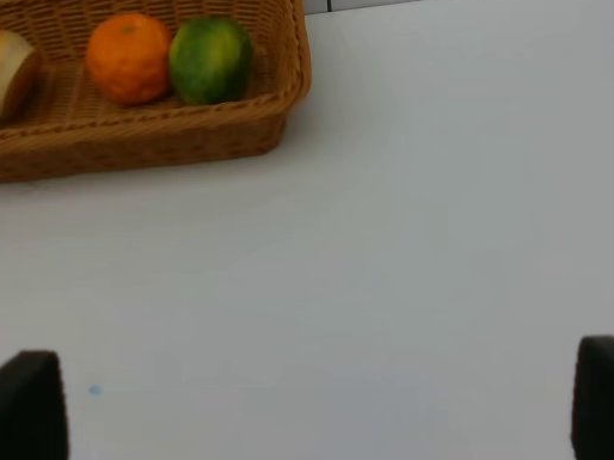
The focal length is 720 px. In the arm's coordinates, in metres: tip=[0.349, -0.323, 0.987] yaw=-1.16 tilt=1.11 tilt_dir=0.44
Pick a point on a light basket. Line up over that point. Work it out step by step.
Light basket: pixel (117, 140)
Where the gripper would land: below the image
Gap right in the image ≈ -0.147 m
Gap up in the image ≈ 0.317 m
Image right, in the arm's axes = (cos(yaw), sin(yaw)) = (cos(-1.16), sin(-1.16)) = (0.399, -0.917)
Image up, in the arm's axes = (-sin(yaw), cos(yaw)) = (0.917, 0.399)
Move = gap right × image right + gap up × image up = -0.147 × (0.399, -0.917) + 0.317 × (0.917, 0.399) = (0.232, 0.261) m
Goal = tip + move = (0.349, -0.323) + (0.232, 0.261) = (0.581, -0.062) m
Distance to move = √(0.232² + 0.261²) = 0.349 m
Lined up to begin with (within 0.02 m)? 0.349 ≥ 0.02, so no
